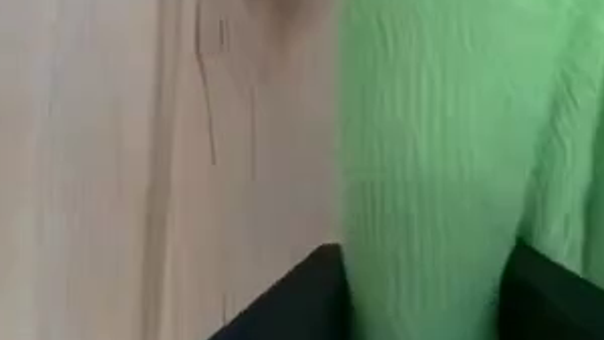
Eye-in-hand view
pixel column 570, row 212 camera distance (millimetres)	96
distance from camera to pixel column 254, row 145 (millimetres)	131
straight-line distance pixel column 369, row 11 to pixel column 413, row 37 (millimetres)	8
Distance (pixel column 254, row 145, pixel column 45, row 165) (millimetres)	56
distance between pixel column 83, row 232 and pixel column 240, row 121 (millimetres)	47
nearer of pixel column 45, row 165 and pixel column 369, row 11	pixel column 369, row 11
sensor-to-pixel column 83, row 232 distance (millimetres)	151
